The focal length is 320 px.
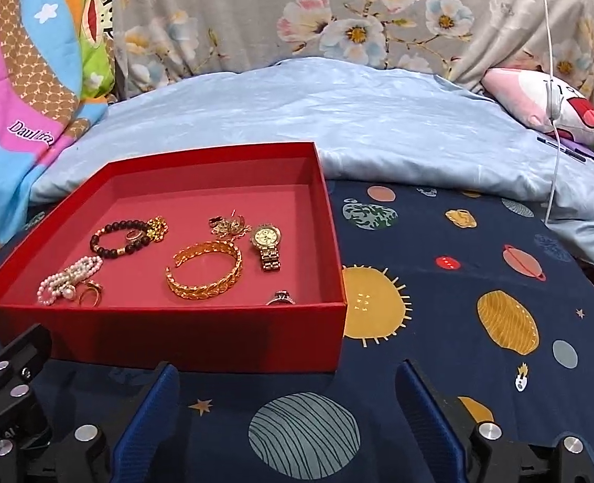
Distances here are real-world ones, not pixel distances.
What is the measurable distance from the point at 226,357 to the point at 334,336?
0.05 metres

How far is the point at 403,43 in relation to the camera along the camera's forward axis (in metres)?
0.90

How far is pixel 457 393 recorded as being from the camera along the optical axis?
0.467 feet

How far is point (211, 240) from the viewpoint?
0.27m

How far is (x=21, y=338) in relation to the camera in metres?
0.10

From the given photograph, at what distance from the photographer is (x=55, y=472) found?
0.05 meters

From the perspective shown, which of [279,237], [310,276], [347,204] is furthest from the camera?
[347,204]

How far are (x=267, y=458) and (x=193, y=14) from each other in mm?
1172

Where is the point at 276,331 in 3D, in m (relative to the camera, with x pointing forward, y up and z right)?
(0.136, -0.039, -0.009)

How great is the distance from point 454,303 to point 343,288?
4.23 inches

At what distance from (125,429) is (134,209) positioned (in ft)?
0.98

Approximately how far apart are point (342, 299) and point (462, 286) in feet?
0.42

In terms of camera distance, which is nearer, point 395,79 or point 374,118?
point 374,118

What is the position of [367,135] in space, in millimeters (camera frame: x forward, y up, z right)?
(418, 146, 95)

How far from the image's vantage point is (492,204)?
33.6 centimetres

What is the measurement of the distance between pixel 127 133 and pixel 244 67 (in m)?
0.69

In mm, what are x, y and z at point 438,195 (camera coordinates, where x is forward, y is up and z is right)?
(343, 55, 159)

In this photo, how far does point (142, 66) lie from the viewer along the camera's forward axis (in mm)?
943

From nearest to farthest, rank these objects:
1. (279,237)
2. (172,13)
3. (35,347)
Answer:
1. (35,347)
2. (279,237)
3. (172,13)

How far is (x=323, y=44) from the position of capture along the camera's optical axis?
93.9 cm

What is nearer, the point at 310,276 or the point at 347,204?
the point at 310,276

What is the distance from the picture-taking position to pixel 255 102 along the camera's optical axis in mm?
619

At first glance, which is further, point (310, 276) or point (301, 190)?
point (301, 190)
